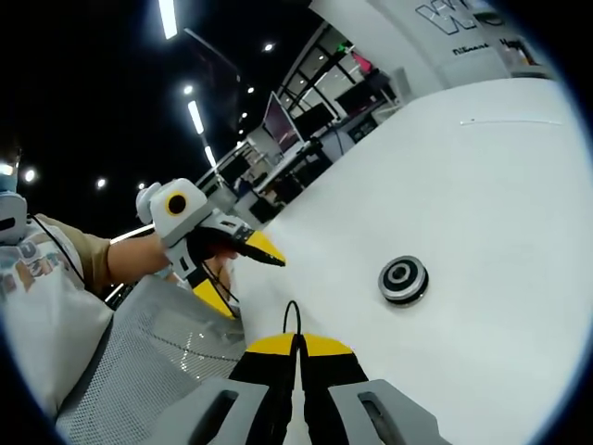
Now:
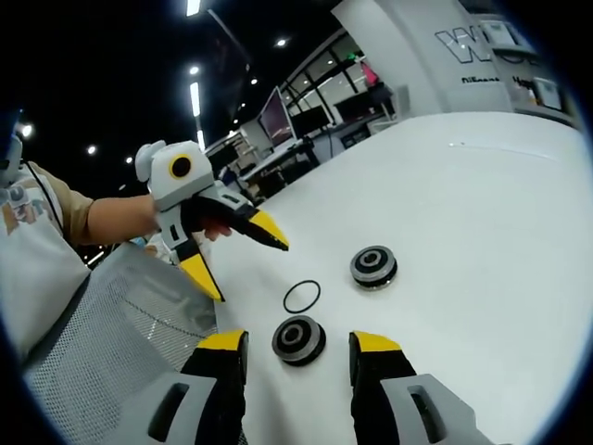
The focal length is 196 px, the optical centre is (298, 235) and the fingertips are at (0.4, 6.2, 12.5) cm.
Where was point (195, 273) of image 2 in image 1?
[208, 298]
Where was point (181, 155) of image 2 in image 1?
[175, 193]
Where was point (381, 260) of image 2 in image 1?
[410, 274]
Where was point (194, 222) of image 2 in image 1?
[203, 251]
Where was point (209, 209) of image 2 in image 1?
[212, 236]
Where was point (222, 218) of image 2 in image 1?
[225, 243]
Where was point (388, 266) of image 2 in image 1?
[419, 279]
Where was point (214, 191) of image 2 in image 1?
[213, 219]
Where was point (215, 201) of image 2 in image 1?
[215, 229]
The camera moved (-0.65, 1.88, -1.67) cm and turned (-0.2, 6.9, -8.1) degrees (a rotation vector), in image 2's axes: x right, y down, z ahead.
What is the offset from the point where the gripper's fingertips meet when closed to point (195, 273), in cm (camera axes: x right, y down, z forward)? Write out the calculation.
In image 1: (208, 298)
Lens distortion: too large to triangulate
Depth by eye ≈ 14.8 cm
Right of the camera ≈ -8.8 cm
Down from the camera ≈ 3.2 cm
From the fingertips = (right, down, depth) - fingertips = (-8.8, 3.2, 14.8) - (0.4, 6.2, 12.5) = (-9.2, -3.0, 2.3) cm
Between the fingers? no
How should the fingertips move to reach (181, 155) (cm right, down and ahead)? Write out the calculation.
In image 1: (175, 193)
Lens distortion: too large to triangulate
Depth by eye ≈ 16.9 cm
Right of the camera ≈ -12.5 cm
Down from the camera ≈ -8.6 cm
From the fingertips = (right, down, depth) - fingertips = (-12.5, -8.6, 16.9) - (0.4, 6.2, 12.5) = (-12.9, -14.8, 4.4) cm
Between the fingers? no
